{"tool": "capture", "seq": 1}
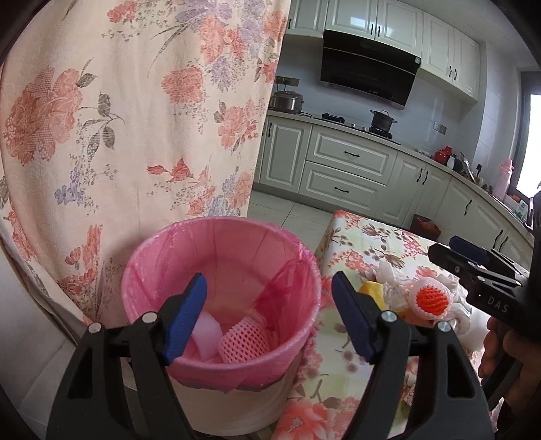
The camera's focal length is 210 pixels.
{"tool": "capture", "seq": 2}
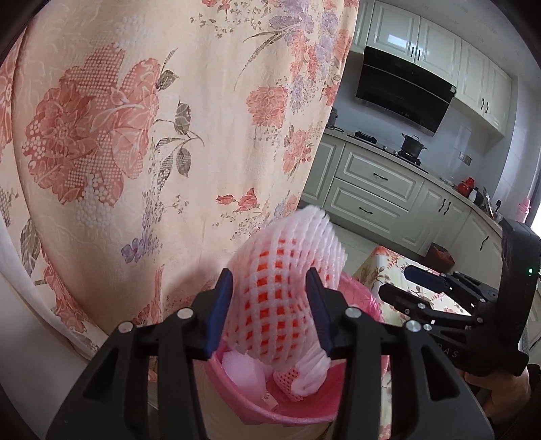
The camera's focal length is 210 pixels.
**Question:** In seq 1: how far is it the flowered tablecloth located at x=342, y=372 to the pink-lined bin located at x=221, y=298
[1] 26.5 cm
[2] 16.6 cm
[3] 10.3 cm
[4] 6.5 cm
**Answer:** [1] 26.5 cm

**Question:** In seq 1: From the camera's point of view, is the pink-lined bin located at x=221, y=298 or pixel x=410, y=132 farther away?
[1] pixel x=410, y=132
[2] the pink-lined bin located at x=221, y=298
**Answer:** [1] pixel x=410, y=132

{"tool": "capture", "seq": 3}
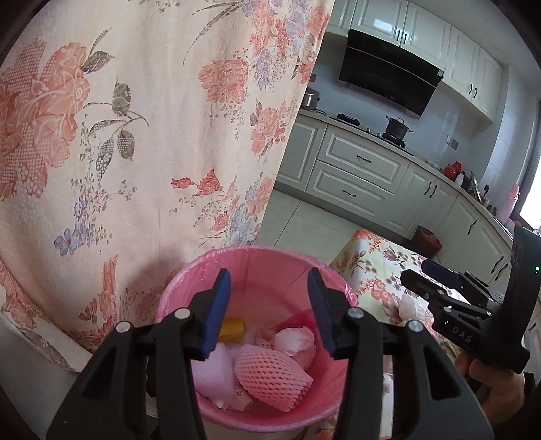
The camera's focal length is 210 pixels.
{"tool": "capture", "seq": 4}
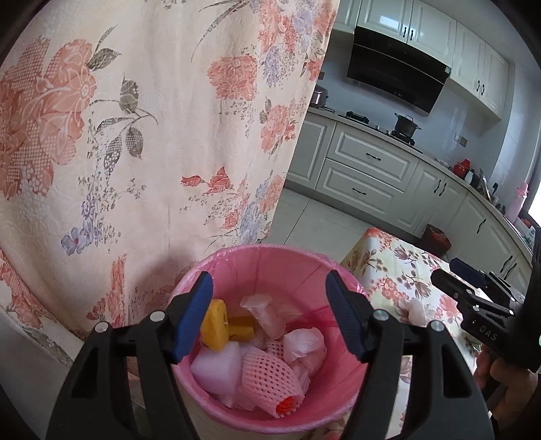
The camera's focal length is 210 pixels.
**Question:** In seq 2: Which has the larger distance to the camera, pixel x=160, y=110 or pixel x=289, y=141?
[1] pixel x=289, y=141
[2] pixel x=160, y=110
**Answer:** [1] pixel x=289, y=141

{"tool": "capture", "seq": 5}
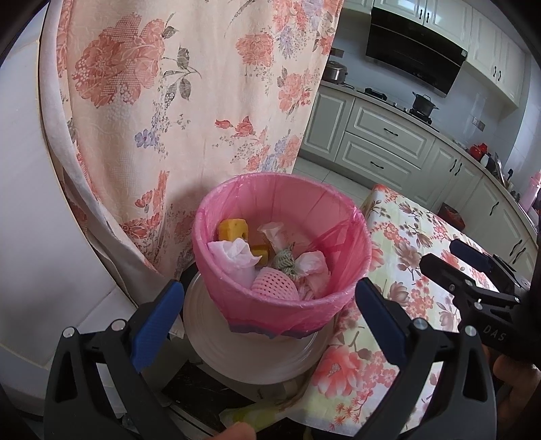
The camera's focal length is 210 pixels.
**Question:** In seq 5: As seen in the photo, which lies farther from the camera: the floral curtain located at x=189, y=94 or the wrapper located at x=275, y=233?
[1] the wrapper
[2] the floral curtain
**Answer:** [1] the wrapper

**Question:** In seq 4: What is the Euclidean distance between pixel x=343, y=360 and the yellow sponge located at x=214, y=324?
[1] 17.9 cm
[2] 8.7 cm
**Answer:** [1] 17.9 cm

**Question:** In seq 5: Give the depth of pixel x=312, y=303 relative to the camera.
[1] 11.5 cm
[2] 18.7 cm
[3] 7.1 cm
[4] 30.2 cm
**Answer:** [2] 18.7 cm

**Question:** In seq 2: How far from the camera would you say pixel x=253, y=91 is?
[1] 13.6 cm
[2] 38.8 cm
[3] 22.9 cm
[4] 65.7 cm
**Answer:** [3] 22.9 cm

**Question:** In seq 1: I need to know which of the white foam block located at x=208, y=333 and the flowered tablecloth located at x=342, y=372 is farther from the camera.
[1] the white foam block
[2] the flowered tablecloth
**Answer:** [1] the white foam block

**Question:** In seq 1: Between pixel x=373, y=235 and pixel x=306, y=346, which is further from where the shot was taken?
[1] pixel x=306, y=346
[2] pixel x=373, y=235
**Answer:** [2] pixel x=373, y=235

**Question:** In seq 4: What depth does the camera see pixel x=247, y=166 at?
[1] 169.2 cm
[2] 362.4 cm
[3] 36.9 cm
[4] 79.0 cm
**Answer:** [3] 36.9 cm

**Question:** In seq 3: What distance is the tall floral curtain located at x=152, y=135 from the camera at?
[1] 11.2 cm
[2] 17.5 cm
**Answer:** [2] 17.5 cm

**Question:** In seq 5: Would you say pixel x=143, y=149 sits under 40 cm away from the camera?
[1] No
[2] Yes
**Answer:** [2] Yes

